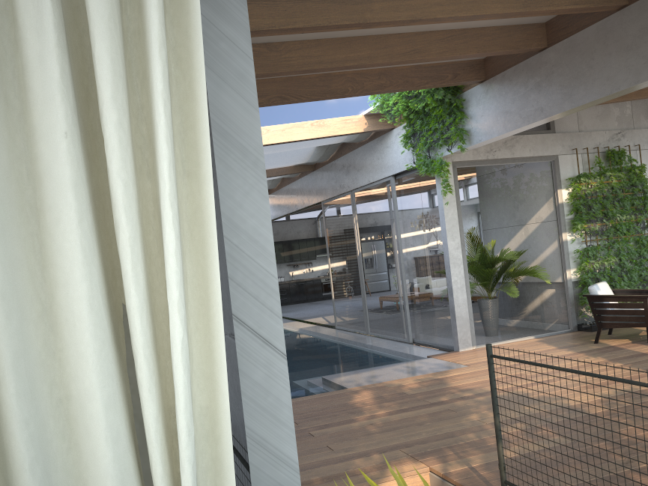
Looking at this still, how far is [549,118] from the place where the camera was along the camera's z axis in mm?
6997

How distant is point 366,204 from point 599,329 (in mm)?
4739

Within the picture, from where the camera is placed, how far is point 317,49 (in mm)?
6065

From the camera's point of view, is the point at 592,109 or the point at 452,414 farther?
the point at 592,109

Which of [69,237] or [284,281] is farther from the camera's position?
[284,281]

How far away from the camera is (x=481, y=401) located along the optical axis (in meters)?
6.18

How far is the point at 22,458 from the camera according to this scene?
1449 millimetres

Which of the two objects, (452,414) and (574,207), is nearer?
(452,414)

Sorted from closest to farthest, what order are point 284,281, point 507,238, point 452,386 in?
1. point 452,386
2. point 507,238
3. point 284,281

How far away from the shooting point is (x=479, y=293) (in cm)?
939

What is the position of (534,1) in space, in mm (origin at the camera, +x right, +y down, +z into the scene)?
(1736, -1987, 5484)

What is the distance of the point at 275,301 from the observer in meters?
1.84

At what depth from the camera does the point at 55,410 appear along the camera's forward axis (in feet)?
5.13

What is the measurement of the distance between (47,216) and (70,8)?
52 centimetres

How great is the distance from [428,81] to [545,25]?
143 centimetres

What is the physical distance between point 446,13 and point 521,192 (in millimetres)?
4995

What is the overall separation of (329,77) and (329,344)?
6.12 m

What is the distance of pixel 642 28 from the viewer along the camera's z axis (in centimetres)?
565

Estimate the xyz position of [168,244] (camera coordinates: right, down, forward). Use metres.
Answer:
(-0.37, 0.00, 1.59)

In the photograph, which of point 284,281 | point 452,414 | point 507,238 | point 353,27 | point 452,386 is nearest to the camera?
point 353,27

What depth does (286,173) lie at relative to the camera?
14.3 meters

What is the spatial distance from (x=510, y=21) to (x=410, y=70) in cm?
139

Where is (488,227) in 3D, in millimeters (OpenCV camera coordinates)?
(2354, -225, 9483)
